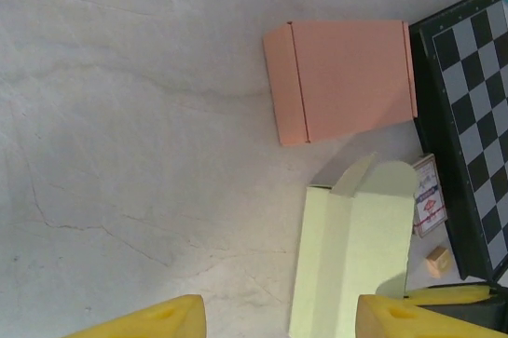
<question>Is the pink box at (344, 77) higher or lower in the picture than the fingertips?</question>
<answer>higher</answer>
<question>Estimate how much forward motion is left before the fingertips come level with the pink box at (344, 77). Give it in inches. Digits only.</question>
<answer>10.7</answer>
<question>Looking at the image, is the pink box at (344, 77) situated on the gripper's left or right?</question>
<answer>right</answer>
